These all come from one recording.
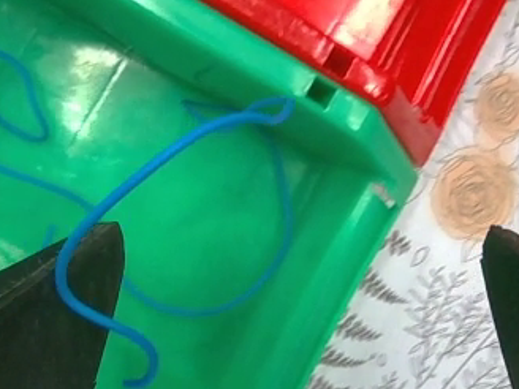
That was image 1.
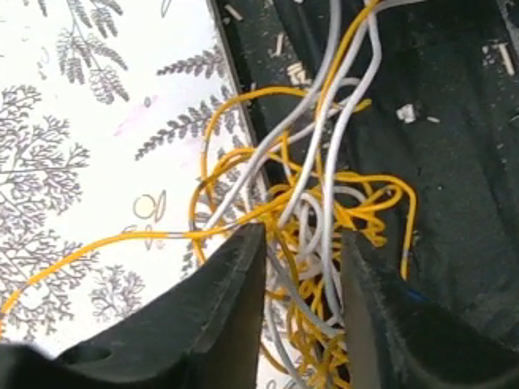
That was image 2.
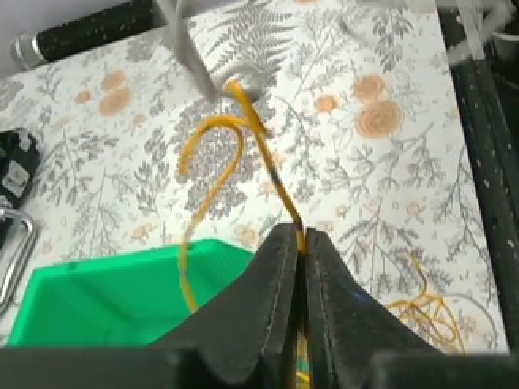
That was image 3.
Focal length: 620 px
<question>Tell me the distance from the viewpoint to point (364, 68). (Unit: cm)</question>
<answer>54.3 cm</answer>
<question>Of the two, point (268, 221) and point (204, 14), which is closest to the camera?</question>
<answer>point (268, 221)</answer>
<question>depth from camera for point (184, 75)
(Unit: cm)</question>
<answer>65.0 cm</answer>
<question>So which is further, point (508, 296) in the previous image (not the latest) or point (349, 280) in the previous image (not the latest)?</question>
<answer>point (508, 296) in the previous image (not the latest)</answer>
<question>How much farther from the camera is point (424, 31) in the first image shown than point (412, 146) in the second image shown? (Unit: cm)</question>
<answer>3.8 cm</answer>
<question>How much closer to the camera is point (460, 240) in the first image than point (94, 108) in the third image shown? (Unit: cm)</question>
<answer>41.7 cm</answer>
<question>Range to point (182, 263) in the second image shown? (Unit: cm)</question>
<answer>19.6 cm</answer>
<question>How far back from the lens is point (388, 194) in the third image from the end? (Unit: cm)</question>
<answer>20.9 cm</answer>
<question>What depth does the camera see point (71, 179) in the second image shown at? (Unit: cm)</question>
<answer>20.4 cm</answer>
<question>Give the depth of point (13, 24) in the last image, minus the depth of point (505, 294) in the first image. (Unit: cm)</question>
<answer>66.6 cm</answer>
